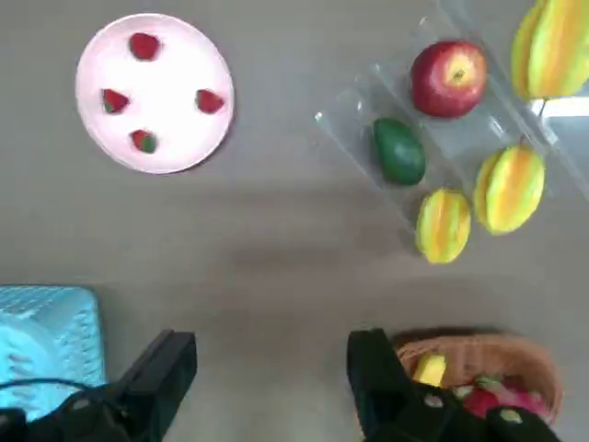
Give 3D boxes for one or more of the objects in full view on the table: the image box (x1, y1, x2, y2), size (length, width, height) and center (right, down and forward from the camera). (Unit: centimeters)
- pink plate: [75, 14, 234, 174]; [19.7, 19.6, 2.0]; [-18.5, -16.7, 48.1] cm

